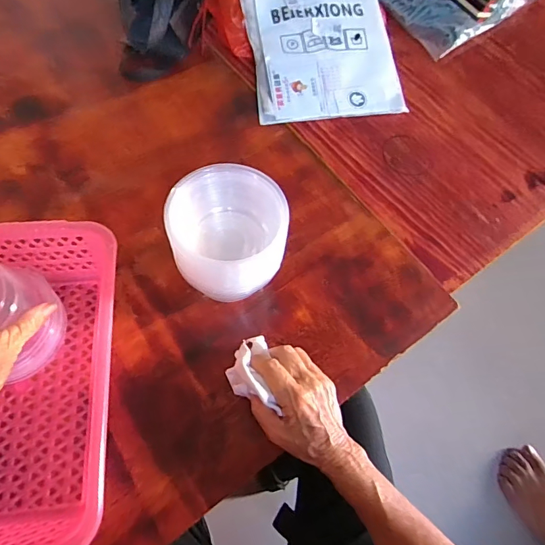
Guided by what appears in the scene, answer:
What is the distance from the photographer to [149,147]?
0.59m

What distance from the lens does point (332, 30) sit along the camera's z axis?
0.66 metres

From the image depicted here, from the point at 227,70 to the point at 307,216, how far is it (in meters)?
0.29

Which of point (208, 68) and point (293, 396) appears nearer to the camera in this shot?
point (293, 396)

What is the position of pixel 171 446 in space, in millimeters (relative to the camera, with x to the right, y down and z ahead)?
(-103, 177, 430)

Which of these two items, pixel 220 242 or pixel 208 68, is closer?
pixel 220 242

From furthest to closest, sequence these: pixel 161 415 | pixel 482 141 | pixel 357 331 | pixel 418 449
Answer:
1. pixel 418 449
2. pixel 482 141
3. pixel 357 331
4. pixel 161 415

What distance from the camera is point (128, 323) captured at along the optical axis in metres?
0.48

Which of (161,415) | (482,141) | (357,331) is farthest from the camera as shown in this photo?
(482,141)

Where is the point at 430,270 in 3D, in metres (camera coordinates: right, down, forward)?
(0.200, -0.003, 0.544)

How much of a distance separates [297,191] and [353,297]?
16.8cm

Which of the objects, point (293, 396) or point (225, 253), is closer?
point (293, 396)

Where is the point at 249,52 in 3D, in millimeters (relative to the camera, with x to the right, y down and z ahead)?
(-36, -350, 676)

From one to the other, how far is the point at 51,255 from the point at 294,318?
28.3cm

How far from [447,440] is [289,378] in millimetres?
755

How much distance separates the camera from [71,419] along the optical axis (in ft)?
1.40

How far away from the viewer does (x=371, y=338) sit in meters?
0.50

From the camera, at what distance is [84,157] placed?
1.884ft

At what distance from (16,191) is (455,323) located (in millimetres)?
1070

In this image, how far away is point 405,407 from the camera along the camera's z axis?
1.05m

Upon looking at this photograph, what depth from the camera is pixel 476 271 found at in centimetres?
55.1

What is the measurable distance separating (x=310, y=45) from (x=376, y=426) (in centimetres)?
56.3

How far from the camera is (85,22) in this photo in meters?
0.70
